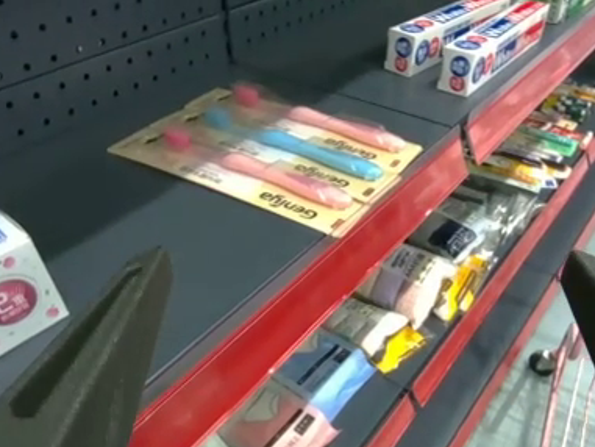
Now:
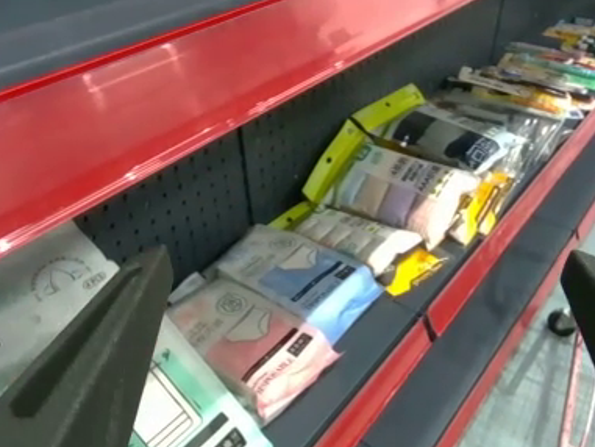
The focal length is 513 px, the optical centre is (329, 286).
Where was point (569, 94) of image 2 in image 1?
[544, 163]
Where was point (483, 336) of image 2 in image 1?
[468, 381]
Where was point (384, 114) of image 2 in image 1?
hidden
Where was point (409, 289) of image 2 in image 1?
[397, 366]
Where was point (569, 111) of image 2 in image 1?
[544, 181]
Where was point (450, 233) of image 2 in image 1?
[434, 311]
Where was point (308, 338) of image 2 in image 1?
[311, 418]
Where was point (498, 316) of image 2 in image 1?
[482, 362]
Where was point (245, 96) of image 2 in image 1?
[274, 353]
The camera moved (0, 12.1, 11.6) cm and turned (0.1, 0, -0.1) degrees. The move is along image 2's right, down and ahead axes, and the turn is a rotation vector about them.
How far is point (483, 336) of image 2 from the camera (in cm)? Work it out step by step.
In image 1: (468, 381)
Lens distortion: small
With the camera's turn undone = (468, 381) rotated by (-0.1, 0, 0.1) degrees = (468, 382)
Shift in y = 382 − 336 = 46 px
Pixels from centre = 382 − 286 = 96 px
Depth = (focal length × move down − pixels from centre × move ahead) / shift = (513 × 12.1 − 96 × 11.6) / 46 = (6207.3 − 1113.6) / 46 = 5093.7 / 46 = 110.7 cm
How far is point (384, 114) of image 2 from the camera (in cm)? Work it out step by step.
In image 1: hidden, so can't triangulate
Estimated depth ≈ 83.7 cm
